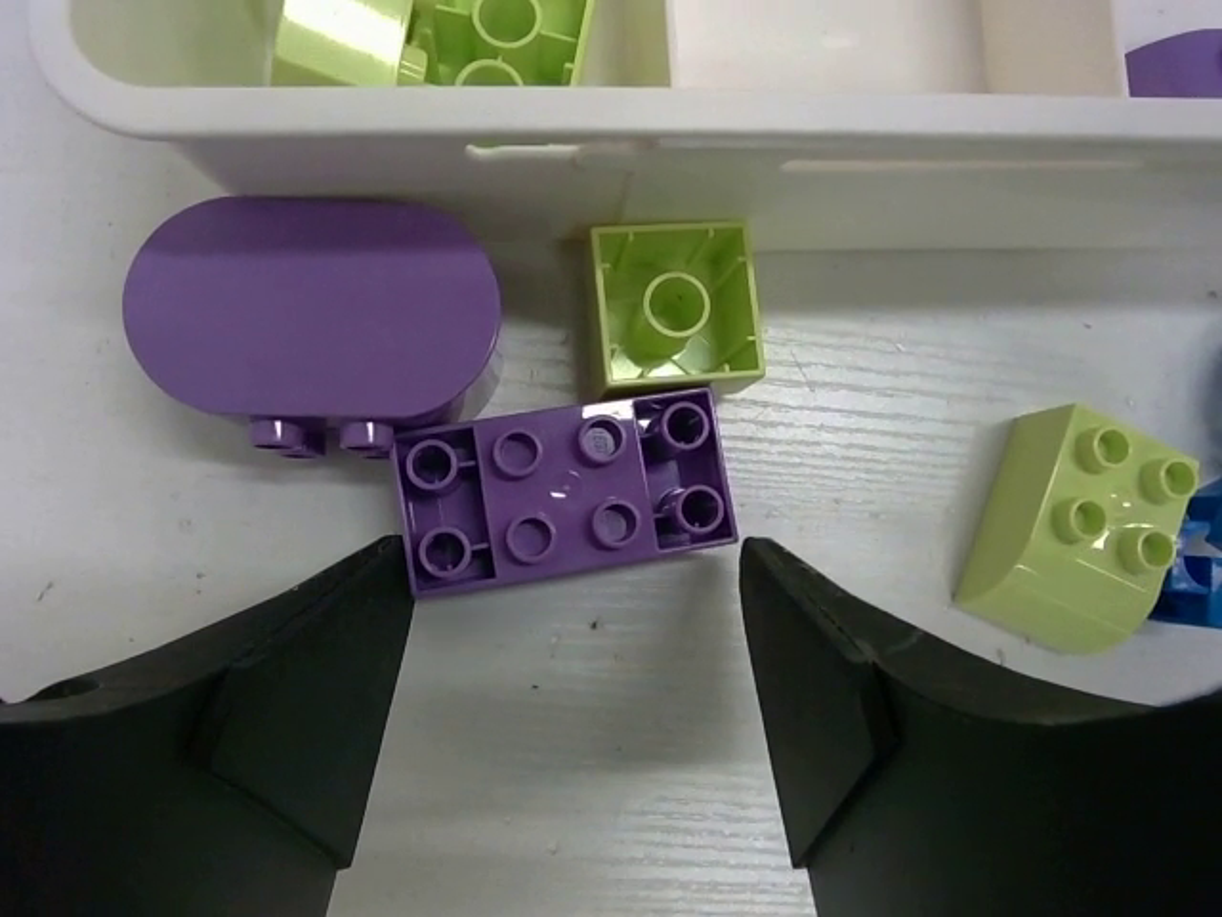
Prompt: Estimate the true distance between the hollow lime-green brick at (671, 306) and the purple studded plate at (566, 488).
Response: 4.3 centimeters

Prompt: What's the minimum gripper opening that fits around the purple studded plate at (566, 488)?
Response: 3.2 centimeters

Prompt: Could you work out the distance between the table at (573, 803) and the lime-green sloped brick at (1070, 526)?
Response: 11.8 centimeters

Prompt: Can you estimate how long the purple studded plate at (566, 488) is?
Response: 6.2 centimeters

